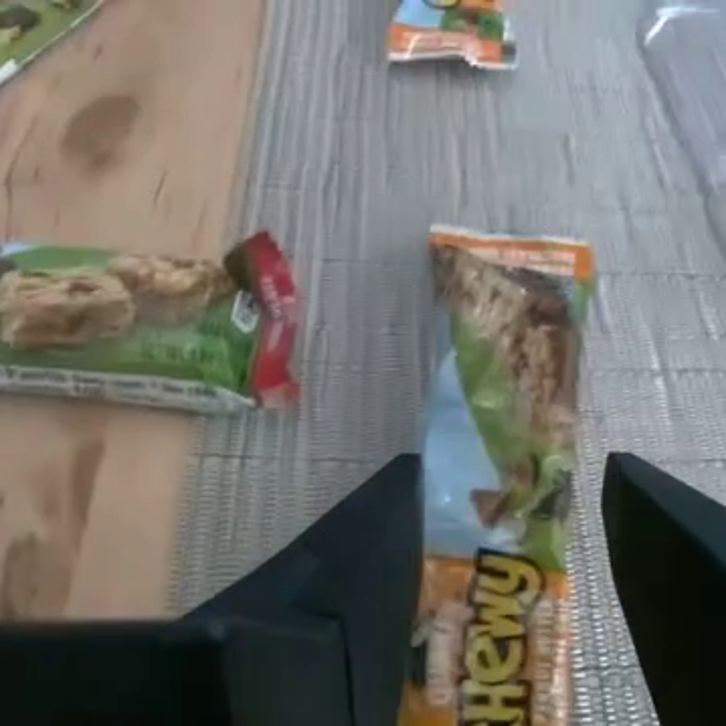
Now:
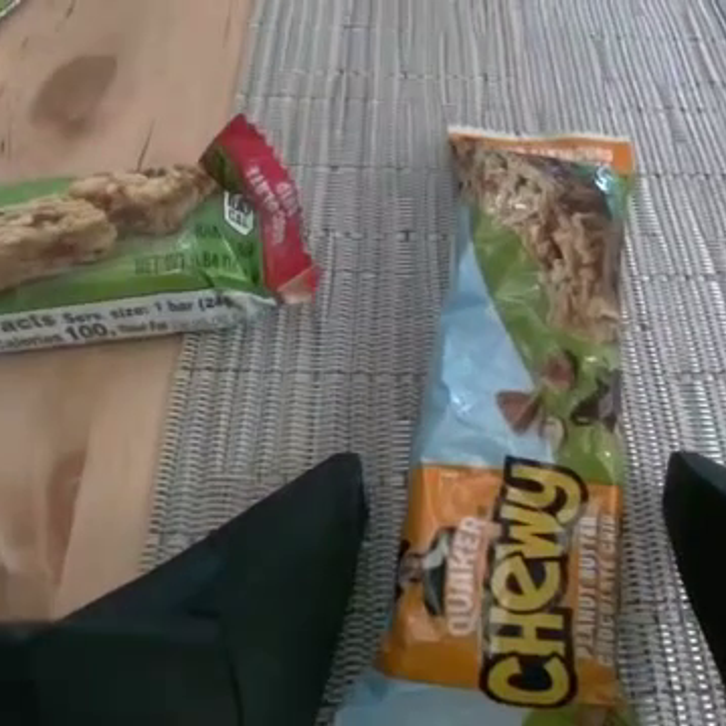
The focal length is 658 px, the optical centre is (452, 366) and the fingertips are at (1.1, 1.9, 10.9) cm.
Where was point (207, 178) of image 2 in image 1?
[226, 278]
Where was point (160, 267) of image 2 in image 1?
[162, 355]
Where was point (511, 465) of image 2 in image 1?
[482, 555]
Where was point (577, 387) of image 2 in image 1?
[538, 486]
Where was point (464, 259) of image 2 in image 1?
[443, 363]
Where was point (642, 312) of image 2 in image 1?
[595, 405]
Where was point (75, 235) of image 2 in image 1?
[100, 309]
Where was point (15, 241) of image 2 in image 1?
[49, 304]
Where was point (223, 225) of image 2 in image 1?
[227, 324]
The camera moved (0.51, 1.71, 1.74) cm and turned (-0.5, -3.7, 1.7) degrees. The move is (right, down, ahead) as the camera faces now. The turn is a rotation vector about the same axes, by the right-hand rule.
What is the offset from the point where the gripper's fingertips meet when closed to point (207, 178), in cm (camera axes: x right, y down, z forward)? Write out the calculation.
Match in image 1: (226, 278)
Lens distortion: small
Corrected for the turn = (226, 278) rotated by (0.5, 3.7, -1.7) degrees = (270, 280)
Parallax in y = 280 - 178 = 102 px
Pixels from centre = 280 - 366 = -86 px
Depth = (focal length × move down - pixels from centre × move ahead) / parallax = (658 × 1.71 - (-86) × 1.74) / 102 = (1125.18 - (-149.64)) / 102 = 1274.82 / 102 = 12.5 cm
Right of the camera = (x - centre x) × depth / focal length = (207 - 452) × 12.5 / 658 = -4.7 cm
Down from the camera = (y - centre y) × depth / focal length = (178 - 366) × 12.5 / 658 = -3.6 cm
From the fingertips = (right, down, depth) - fingertips = (-4.7, -3.6, 12.5) - (1.1, 1.9, 10.9) = (-5.8, -5.5, 1.6) cm
Between the fingers? no
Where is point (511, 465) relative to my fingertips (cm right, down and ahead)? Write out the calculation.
Match in image 1: (482, 555)
Lens distortion: small
Corrected for the turn = (482, 555) rotated by (0.5, 3.7, -1.7) degrees = (530, 548)
Parallax in y = 548 - 465 = 83 px
Pixels from centre = 548 - 366 = 182 px
Depth = (focal length × move down - pixels from centre × move ahead) / parallax = (658 × 1.71 - 182 × 1.74) / 83 = (1125.18 - 316.68) / 83 = 808.5 / 83 = 9.7 cm
Right of the camera = (x - centre x) × depth / focal length = (511 - 452) × 9.7 / 658 = 0.9 cm
Down from the camera = (y - centre y) × depth / focal length = (465 - 366) × 9.7 / 658 = 1.5 cm
From the fingertips = (right, down, depth) - fingertips = (0.9, 1.5, 9.7) - (1.1, 1.9, 10.9) = (-0.2, -0.4, -1.2) cm
Between the fingers? yes
